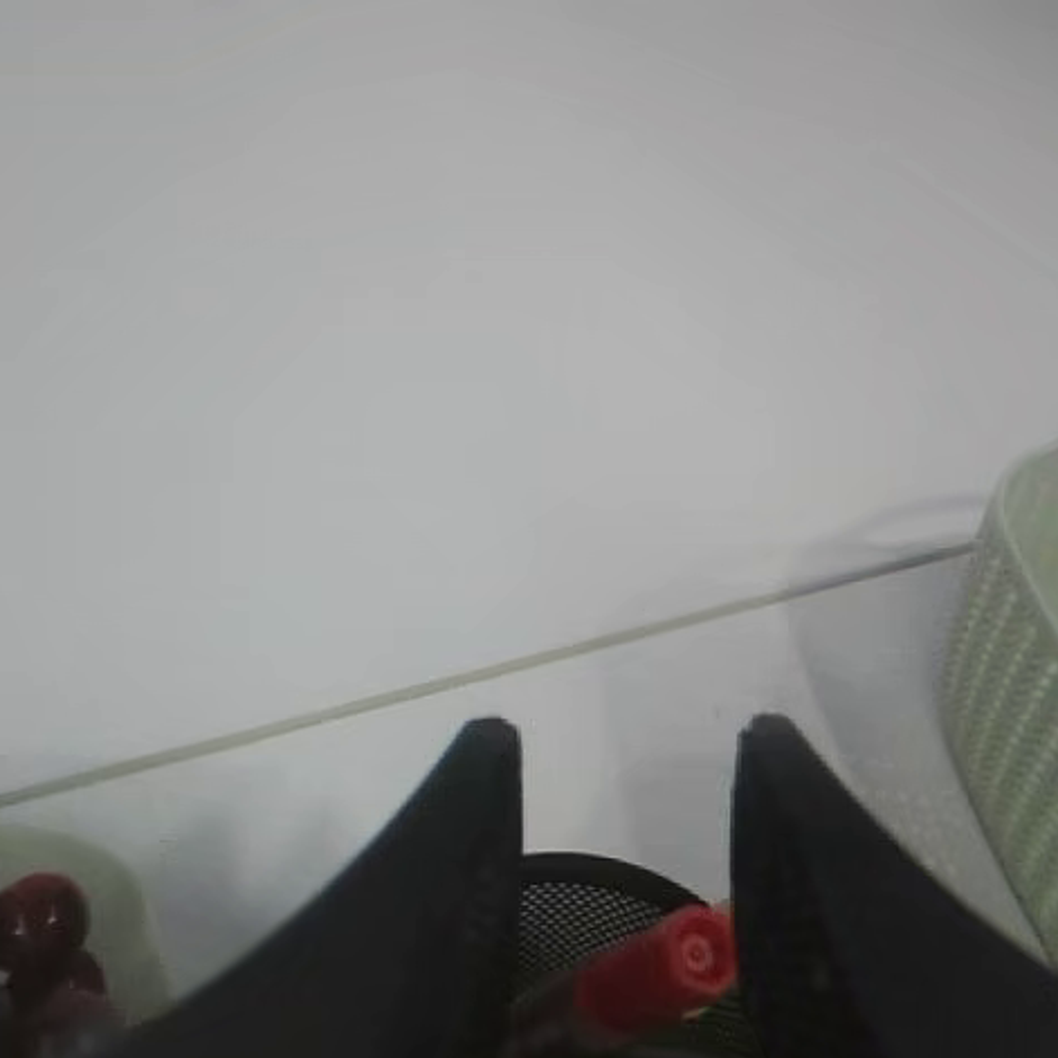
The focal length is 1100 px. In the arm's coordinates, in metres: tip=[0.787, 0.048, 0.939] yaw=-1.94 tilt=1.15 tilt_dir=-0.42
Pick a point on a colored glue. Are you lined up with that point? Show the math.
Colored glue: at (654, 973)
Spot straight below the gripper: (568, 1040)
Offset right in the image ≈ 0.010 m
Offset up in the image ≈ 0.003 m
Image right, in the arm's axes = (cos(yaw), sin(yaw)) = (cos(-1.94), sin(-1.94)) = (-0.361, -0.933)
Image up, in the arm's axes = (-sin(yaw), cos(yaw)) = (0.933, -0.361)
Move = offset right × image right + offset up × image up = 0.010 × (-0.361, -0.933) + 0.003 × (0.933, -0.361) = (-0.001, -0.010) m
Goal = tip + move = (0.787, 0.048) + (-0.001, -0.010) = (0.786, 0.038) m
Distance to move = √((-0.001)² + (-0.010)²) = 0.010 m
Lined up (within 0.02 m)? 0.010 < 0.02, so yes
